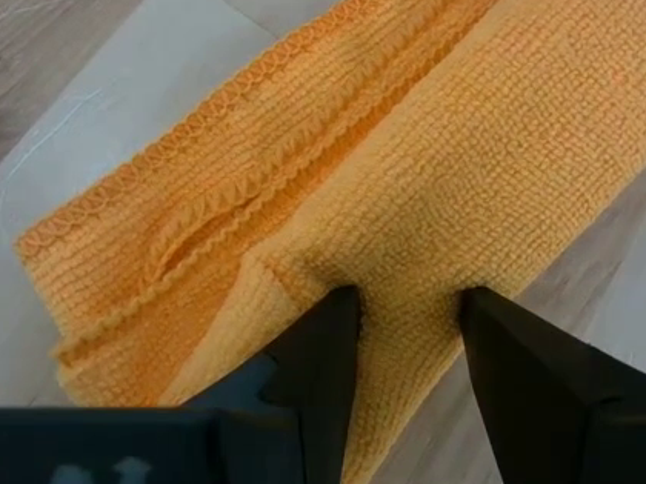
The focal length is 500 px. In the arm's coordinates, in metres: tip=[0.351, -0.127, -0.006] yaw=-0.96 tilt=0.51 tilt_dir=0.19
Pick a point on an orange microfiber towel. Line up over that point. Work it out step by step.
Orange microfiber towel: at (400, 162)
Going straight down, the gripper lands at: (404, 308)
Offset right in the picture: about -0.004 m
Offset up in the picture: about 0.029 m
Picture right, in the arm's axes = (cos(yaw), sin(yaw)) = (cos(-0.96), sin(-0.96)) = (0.574, -0.819)
Picture up, in the arm's axes = (-sin(yaw), cos(yaw)) = (0.819, 0.574)
Move = offset right * picture right + offset up * picture up = -0.004 * (0.574, -0.819) + 0.029 * (0.819, 0.574) = (0.021, 0.020) m
Target = tip + move = (0.351, -0.127) + (0.021, 0.020) = (0.372, -0.107) m
Distance to move = sqrt(0.021^2 + 0.020^2) = 0.029 m
Already lined up (within 0.02 m)? 0.029 >= 0.02, so no
